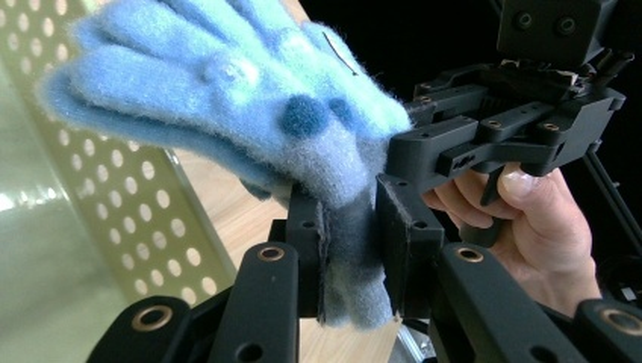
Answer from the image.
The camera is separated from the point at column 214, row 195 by 265 mm.
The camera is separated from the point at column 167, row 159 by 146 mm.
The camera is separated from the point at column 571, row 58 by 157 mm.
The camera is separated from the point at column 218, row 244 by 147 mm.
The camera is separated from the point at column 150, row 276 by 166 mm.
